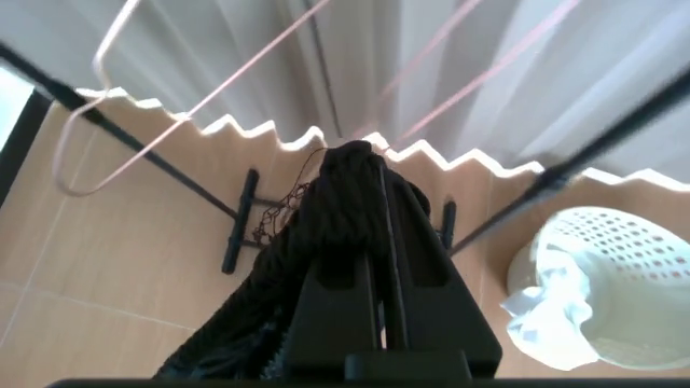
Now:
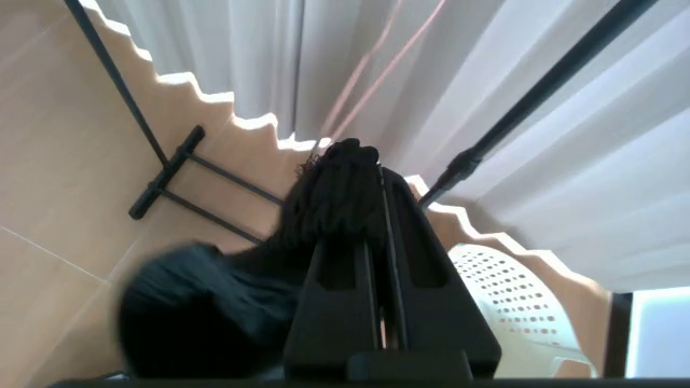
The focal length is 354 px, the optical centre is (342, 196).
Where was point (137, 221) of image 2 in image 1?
[231, 276]
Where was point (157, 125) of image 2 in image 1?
[215, 180]
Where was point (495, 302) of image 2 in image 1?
[604, 251]
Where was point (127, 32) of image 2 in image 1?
[159, 104]
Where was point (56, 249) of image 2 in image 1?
[176, 320]
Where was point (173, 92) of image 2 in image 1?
[217, 139]
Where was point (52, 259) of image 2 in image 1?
[176, 329]
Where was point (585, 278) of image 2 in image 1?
out of view
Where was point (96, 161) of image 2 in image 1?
[177, 232]
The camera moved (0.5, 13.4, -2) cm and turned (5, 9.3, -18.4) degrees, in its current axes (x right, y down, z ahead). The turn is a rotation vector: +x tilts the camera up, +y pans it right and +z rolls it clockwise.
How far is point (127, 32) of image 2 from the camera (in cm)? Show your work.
Match in image 1: (159, 104)
Lens distortion: small
Corrected for the turn = (159, 104) rotated by (-5, -9.3, 18.4) degrees = (124, 63)
Disparity in y = 63 - 32 = 31 px
Pixels from centre = 63 - 196 = -133 px
Depth = (focal length * move down - pixels from centre * move ahead) / disparity = (354 * 13.4 - (-133) * (-2)) / 31 = (4743.6 - 266) / 31 = 4477.6 / 31 = 144.4 cm
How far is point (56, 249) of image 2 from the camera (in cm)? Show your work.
Match in image 1: (176, 320)
Lens distortion: small
Corrected for the turn = (176, 320) rotated by (-5, -9.3, 18.4) degrees = (52, 293)
Disparity in y = 293 - 249 = 44 px
Pixels from centre = 293 - 196 = 97 px
Depth = (focal length * move down - pixels from centre * move ahead) / disparity = (354 * 13.4 - 97 * (-2)) / 44 = (4743.6 - (-194)) / 44 = 4937.6 / 44 = 112.2 cm
